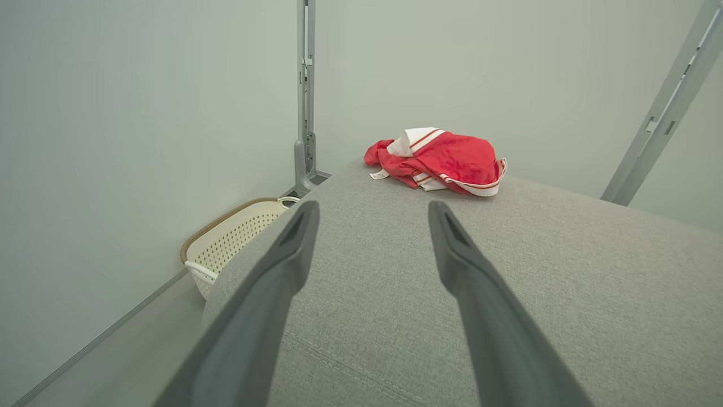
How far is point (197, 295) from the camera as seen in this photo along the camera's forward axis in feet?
2.104

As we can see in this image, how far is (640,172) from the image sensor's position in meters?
0.706

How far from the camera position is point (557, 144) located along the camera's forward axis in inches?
29.76

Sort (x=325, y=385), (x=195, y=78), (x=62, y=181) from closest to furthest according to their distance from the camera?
(x=325, y=385)
(x=62, y=181)
(x=195, y=78)

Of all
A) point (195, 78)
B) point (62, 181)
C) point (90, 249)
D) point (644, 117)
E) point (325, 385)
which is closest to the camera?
point (325, 385)

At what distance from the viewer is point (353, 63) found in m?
0.886

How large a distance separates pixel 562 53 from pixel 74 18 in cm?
94.5

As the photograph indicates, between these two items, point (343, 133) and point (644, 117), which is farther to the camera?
point (343, 133)

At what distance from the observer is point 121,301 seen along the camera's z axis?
48.7cm

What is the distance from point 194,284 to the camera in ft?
2.104

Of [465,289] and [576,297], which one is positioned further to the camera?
[576,297]

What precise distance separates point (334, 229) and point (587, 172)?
0.783 meters

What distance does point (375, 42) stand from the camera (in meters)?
0.829

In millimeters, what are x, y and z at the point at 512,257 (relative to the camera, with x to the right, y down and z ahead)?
(183, 75, 331)

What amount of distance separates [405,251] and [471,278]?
267 millimetres

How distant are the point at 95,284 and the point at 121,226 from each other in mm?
103

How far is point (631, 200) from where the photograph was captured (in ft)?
2.427

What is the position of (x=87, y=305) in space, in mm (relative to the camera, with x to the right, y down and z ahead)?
(-454, 183, 435)

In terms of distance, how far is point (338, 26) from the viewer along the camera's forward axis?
852mm

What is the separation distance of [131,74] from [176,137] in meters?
0.128

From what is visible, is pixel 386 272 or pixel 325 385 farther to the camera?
pixel 386 272

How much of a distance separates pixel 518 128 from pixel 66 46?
0.944 metres

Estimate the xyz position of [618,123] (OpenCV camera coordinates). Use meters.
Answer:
(0.661, -0.185, 0.680)
